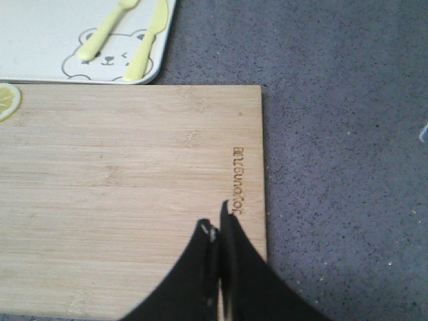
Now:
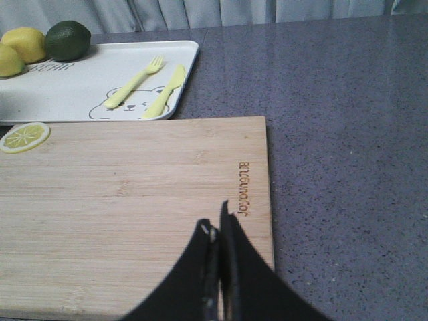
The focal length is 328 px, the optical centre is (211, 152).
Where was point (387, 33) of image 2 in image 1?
out of view
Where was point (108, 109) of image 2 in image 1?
[83, 62]
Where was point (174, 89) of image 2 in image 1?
[157, 34]
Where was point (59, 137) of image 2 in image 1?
[33, 104]
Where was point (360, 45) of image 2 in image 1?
out of view
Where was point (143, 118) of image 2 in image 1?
[125, 78]
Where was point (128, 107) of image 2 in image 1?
[106, 59]
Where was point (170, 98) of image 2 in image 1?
[154, 49]
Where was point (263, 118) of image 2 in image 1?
[258, 87]
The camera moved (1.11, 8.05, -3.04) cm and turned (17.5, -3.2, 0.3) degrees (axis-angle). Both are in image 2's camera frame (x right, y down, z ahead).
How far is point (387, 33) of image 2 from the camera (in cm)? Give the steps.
Same point in image 1: out of view, so can't triangulate
Estimated depth ≈ 59.1 cm
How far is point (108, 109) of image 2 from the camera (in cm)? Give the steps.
Same point in image 1: (83, 62)
Lens distortion: small
With the camera's turn undone = (83, 62) rotated by (-17.5, 3.2, -0.3) degrees = (108, 166)
Disparity in y = 166 - 109 = 57 px
Pixels from centre = 166 - 152 = 14 px
Depth = (focal length × move down - pixels from centre × move ahead) / disparity = (328 × 8.05 - 14 × (-3.04)) / 57 = (2640.4 - (-42.56)) / 57 = 2682.96 / 57 = 47.1 cm
